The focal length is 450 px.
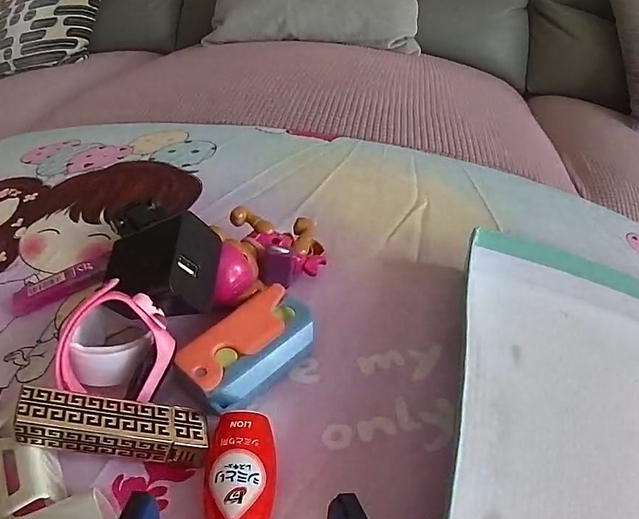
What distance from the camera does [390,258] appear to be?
0.279 metres

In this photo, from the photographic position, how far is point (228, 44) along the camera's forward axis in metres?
0.802

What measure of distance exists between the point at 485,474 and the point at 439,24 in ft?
2.937

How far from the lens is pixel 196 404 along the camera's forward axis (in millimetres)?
192

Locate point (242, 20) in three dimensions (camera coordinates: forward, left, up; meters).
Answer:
(0.782, 0.121, 0.477)

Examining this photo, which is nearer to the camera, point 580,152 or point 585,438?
point 585,438

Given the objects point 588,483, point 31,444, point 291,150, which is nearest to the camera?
point 31,444

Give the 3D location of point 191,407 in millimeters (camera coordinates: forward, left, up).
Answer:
(191, 58, -67)

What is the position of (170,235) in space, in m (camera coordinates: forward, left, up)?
(0.196, 0.066, 0.013)

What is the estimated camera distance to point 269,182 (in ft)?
1.123

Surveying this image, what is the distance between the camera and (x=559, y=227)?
328mm

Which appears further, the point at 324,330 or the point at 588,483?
the point at 324,330

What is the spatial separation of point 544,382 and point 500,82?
758 millimetres

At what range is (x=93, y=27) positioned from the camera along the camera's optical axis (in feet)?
3.118

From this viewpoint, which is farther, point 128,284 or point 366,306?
point 366,306

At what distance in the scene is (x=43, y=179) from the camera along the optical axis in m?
0.359

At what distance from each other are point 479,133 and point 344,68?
244 mm

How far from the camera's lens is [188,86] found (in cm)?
58.8

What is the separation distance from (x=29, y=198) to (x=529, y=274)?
15.14 inches

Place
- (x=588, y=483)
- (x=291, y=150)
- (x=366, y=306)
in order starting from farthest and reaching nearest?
1. (x=291, y=150)
2. (x=366, y=306)
3. (x=588, y=483)

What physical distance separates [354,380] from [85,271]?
176 mm

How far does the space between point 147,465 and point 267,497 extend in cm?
5.8

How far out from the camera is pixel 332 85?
573 mm
